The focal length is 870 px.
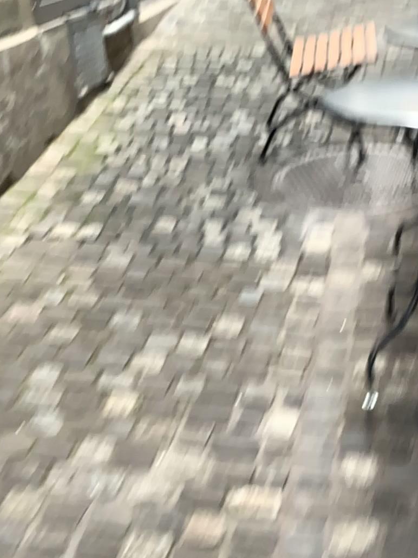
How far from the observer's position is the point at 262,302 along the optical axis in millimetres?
2892

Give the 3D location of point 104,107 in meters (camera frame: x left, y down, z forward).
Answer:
(0.56, -0.93, 4.68)

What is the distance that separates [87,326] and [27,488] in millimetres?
734

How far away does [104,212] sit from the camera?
3515 mm

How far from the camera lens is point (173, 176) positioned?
3.84 meters

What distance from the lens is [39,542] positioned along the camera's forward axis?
6.48 feet

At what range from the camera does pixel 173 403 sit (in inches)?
95.3

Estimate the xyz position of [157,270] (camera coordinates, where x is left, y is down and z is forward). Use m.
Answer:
(0.18, -0.03, 3.10)

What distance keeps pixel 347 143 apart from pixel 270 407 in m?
2.11

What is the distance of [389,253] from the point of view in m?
3.17

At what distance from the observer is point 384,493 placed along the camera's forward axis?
6.75 ft

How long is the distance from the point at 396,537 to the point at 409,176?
2246 millimetres

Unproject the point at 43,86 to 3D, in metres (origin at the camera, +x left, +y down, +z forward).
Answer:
(0.78, -0.90, 4.09)

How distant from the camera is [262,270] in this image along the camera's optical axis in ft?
10.1

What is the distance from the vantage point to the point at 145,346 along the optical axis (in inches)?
105
